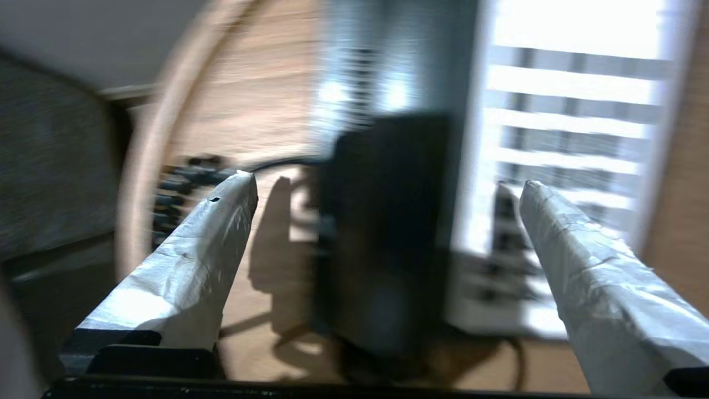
the spot at (231, 82) depth (centimeters) = 20.3
est. distance the spot at (289, 375) to the spot at (283, 179) (centimeters) = 11.5
the spot at (289, 375)-to-spot at (155, 68) depth gap (centimeters) = 40.1
farthest of the spot at (114, 359) and the spot at (283, 179) = spot at (283, 179)
the spot at (78, 257) depth estimate (centimeters) = 56.2
distance the spot at (231, 82) to the spot at (82, 132) (centimeters) = 53.1
estimated depth of the spot at (82, 132) (centimeters) = 57.4
